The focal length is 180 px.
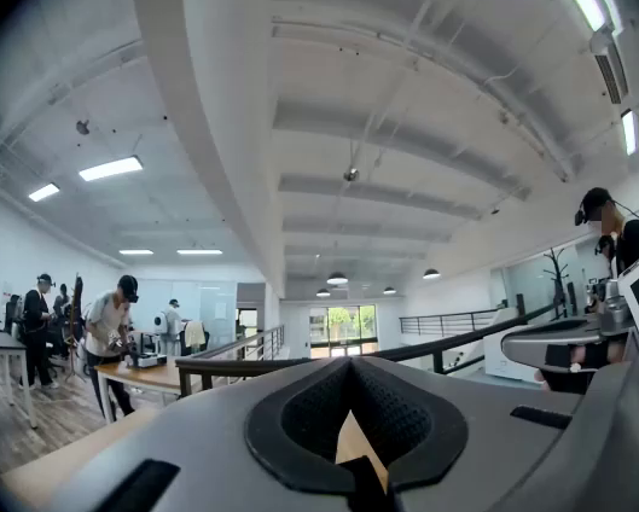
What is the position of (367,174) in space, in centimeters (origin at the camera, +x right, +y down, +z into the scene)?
(76.9, -136.1, 281.8)

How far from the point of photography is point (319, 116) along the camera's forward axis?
208.7 centimetres

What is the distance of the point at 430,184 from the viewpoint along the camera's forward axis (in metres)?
3.17

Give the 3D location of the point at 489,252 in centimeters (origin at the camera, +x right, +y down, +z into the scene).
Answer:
(449.9, -14.6, 363.9)

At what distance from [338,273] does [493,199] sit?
434.5cm

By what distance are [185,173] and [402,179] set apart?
3989 millimetres

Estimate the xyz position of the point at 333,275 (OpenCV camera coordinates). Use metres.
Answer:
(0.343, 0.477, 4.329)

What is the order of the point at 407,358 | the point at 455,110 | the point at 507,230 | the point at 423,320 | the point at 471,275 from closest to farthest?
the point at 407,358 < the point at 455,110 < the point at 507,230 < the point at 471,275 < the point at 423,320

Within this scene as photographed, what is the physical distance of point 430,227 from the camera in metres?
4.74

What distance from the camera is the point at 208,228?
4518 millimetres

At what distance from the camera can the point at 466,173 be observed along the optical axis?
2.38m

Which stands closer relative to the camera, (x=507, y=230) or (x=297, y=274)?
(x=507, y=230)

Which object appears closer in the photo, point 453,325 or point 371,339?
point 453,325

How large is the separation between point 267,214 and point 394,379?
301.4 centimetres

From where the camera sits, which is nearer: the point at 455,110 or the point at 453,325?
the point at 455,110

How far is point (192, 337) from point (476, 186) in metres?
6.06

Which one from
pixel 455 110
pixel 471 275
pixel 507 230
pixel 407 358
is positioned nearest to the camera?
pixel 407 358

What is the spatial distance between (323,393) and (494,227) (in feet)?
19.02

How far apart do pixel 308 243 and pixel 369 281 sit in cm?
280.6

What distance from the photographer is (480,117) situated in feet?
5.23

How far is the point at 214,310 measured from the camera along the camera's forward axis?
4675mm

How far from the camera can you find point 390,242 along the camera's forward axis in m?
5.38

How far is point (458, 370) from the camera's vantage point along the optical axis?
93.3 centimetres
